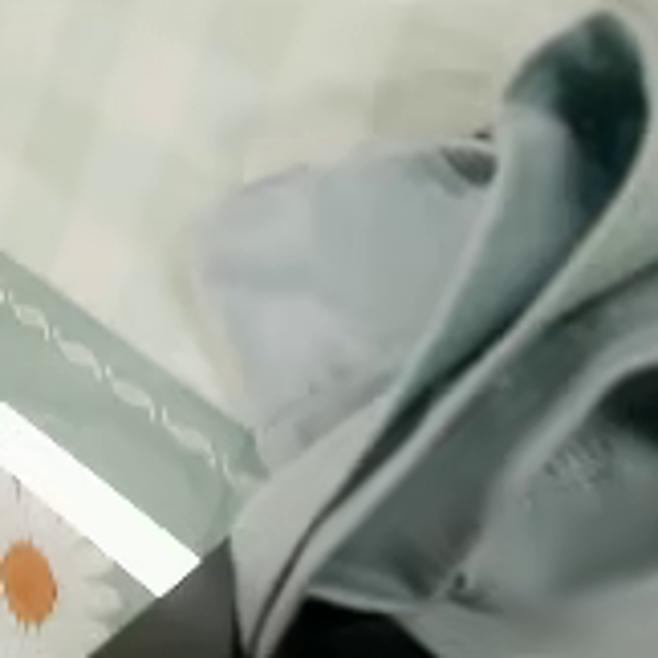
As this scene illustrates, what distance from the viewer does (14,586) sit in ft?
1.510

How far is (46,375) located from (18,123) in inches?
4.75

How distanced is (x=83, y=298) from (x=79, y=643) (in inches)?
6.61

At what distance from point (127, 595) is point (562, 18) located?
29.8 cm

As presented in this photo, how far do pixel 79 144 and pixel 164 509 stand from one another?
0.554ft

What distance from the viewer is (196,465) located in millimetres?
395

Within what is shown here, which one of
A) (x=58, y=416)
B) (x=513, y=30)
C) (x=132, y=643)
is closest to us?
(x=132, y=643)

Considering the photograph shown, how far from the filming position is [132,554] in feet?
1.369

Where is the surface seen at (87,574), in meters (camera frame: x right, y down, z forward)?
(-0.115, 0.118, 0.433)

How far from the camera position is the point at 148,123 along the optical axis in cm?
39.5

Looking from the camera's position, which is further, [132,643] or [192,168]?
[192,168]

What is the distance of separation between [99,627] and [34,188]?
21.1cm

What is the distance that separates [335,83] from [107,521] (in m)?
0.222

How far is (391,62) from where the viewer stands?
334 millimetres

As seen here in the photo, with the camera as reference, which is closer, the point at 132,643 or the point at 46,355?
the point at 132,643

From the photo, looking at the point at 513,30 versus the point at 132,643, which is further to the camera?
the point at 513,30

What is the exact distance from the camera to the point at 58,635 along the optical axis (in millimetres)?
445

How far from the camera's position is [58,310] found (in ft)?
1.425

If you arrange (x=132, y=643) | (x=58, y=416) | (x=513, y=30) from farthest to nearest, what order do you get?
1. (x=58, y=416)
2. (x=513, y=30)
3. (x=132, y=643)

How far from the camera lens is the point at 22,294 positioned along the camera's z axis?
0.447 metres

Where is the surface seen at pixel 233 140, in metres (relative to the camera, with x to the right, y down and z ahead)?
(-0.038, -0.075, 0.372)

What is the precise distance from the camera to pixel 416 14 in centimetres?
32.7

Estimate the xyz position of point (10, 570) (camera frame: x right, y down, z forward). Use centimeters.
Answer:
(-16.3, 12.4, 46.1)
